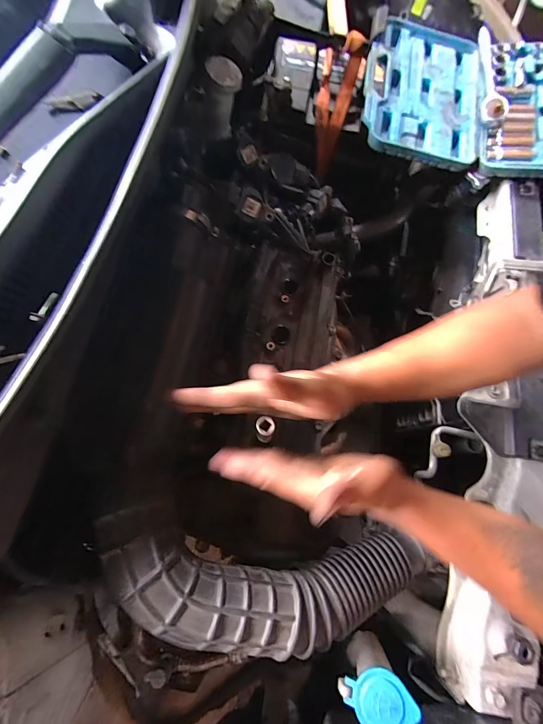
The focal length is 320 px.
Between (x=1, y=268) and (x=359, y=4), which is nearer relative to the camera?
(x=1, y=268)

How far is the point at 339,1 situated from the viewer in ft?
1.791

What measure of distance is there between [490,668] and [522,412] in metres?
0.282

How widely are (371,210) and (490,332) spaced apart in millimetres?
531

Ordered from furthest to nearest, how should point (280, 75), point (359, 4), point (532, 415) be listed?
point (359, 4) → point (280, 75) → point (532, 415)

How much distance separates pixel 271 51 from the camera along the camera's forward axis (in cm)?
57.9

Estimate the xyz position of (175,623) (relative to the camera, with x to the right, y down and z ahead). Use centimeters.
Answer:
(-8.3, 22.9, 28.9)

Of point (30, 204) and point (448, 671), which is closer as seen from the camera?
point (30, 204)

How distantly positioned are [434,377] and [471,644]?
0.299m

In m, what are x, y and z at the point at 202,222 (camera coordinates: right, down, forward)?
(-0.089, -0.185, 0.425)

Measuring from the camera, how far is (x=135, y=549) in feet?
0.980

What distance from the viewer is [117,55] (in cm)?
36.4

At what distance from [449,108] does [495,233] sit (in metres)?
0.223

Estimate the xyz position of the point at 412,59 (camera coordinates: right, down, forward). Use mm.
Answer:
(242, -516, 536)

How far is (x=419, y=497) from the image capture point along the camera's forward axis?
11.38 inches

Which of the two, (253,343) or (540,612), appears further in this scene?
(253,343)

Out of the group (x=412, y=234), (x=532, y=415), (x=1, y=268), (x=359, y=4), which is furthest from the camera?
(x=359, y=4)

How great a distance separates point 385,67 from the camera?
1.772ft

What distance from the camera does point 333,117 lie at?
57.9 cm

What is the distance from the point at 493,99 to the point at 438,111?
0.288ft

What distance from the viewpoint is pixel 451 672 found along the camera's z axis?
363 mm

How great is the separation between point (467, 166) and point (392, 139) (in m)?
0.132

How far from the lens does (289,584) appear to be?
1.079 feet
